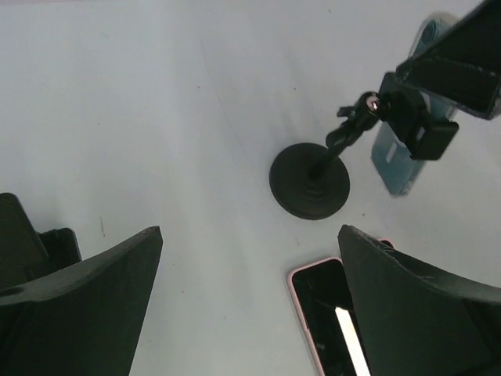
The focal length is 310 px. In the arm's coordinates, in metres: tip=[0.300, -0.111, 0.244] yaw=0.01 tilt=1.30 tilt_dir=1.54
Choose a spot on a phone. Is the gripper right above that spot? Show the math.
Phone: at (317, 285)
Where the gripper would land: (224, 284)
Error right in the image ≈ 0.113 m
Error up in the image ≈ -0.001 m
Image right, in the arm's axes = (cos(yaw), sin(yaw)) = (cos(0.01), sin(0.01)) = (1.000, 0.010)
Image up, in the arm's axes = (-sin(yaw), cos(yaw)) = (-0.010, 1.000)
Move = error right × image right + error up × image up = 0.113 × (1.000, 0.010) + (-0.001) × (-0.010, 1.000) = (0.113, 0.000) m
Target = tip + move = (0.300, -0.111) + (0.113, 0.000) = (0.413, -0.111) m
Distance to move = √(0.113² + 0.000²) = 0.113 m
Lined up (within 0.02 m)? 0.113 ≥ 0.02, so no
